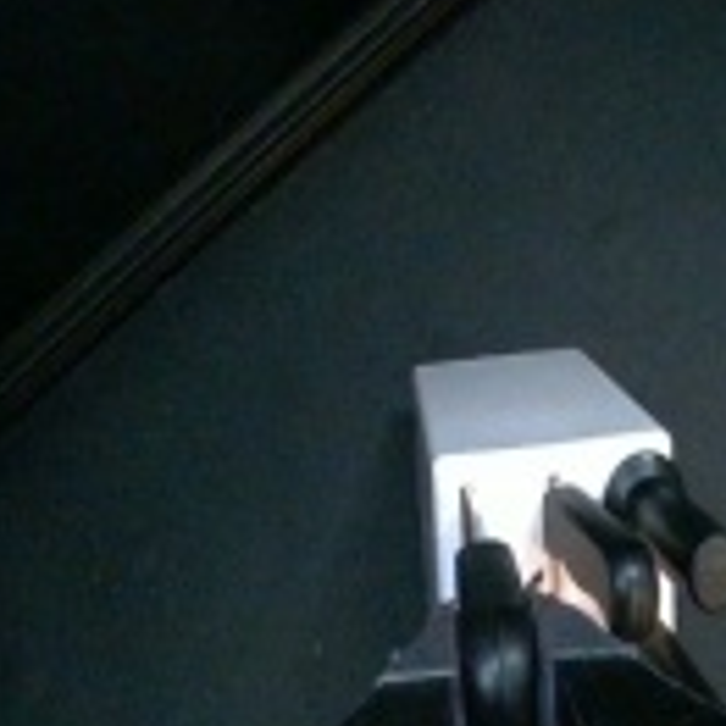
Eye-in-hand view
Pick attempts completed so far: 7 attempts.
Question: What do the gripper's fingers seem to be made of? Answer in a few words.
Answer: Probably plastic or rubber

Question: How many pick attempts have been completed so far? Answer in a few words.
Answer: 7 attempts

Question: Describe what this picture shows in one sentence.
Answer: A gripper with black parts is at a pale, box-shaped object on a dark surface, with a dark raised edge running diagonally across the upper left.

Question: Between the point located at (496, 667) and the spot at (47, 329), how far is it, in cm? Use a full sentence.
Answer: As the crow flies, the spot at (47, 329) to the point located at (496, 667) is 33.7 centimetres.

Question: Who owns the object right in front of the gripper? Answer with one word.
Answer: Unknown

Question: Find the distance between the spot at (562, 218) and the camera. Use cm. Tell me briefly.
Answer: The spot at (562, 218) sits 40.4 centimetres from the camera.

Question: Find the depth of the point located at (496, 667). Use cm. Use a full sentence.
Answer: By my estimate, the point located at (496, 667) is 11.8 centimetres from the camera.

